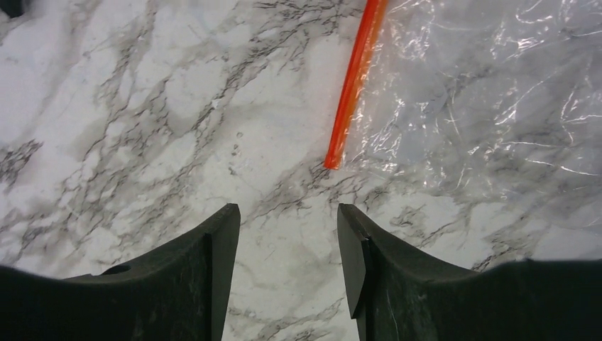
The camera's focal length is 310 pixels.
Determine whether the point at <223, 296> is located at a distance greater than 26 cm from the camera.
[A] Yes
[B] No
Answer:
B
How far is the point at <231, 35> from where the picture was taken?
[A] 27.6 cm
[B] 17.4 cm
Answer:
A
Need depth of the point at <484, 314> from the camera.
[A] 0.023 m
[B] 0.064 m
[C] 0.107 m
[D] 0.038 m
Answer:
D
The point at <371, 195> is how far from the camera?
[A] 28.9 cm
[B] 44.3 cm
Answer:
A
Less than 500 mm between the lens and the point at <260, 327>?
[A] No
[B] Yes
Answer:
B
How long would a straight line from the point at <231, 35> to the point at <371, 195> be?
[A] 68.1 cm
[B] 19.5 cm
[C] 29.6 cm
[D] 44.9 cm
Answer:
B
